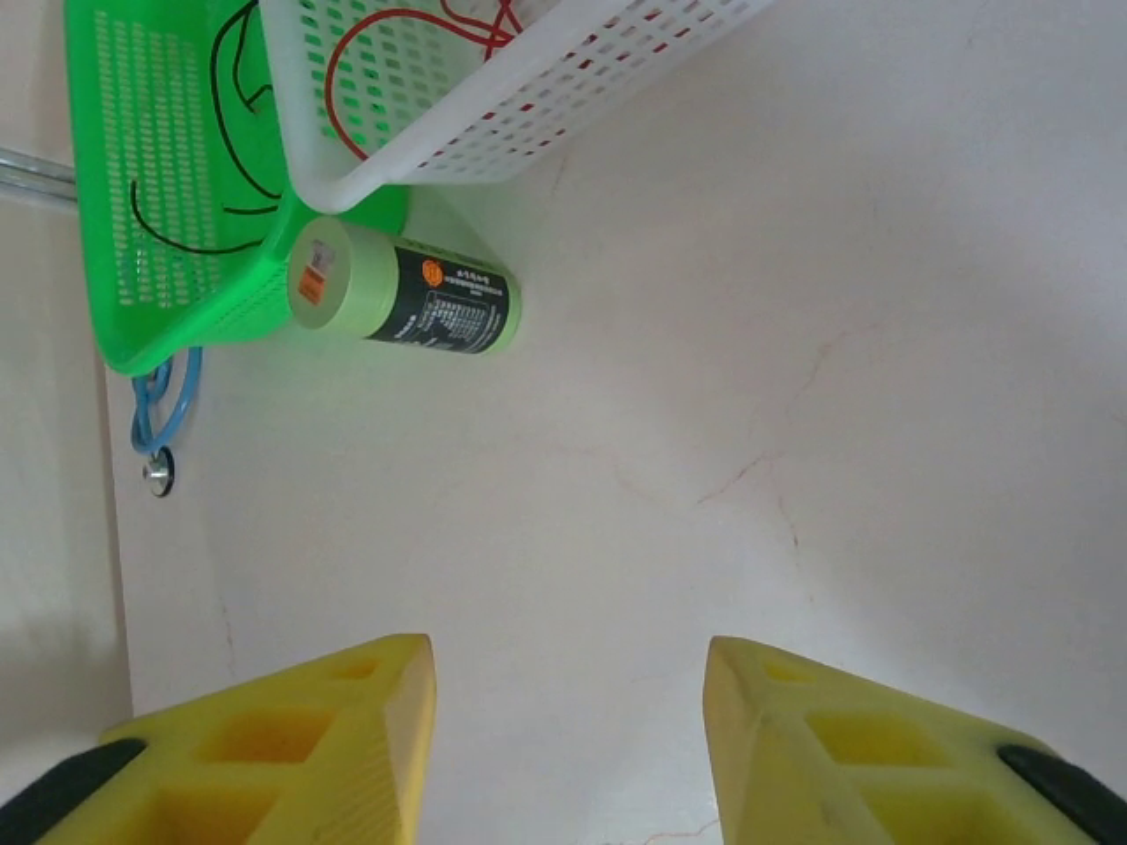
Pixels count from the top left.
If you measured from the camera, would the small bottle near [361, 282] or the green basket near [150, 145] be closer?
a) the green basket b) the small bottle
b

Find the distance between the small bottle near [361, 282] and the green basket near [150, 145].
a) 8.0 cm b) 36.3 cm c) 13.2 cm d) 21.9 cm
b

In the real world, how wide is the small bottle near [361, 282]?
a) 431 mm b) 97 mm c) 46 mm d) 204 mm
c

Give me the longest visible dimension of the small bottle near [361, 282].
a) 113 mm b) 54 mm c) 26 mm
a

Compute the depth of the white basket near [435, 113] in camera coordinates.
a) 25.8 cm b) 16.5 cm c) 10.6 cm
a

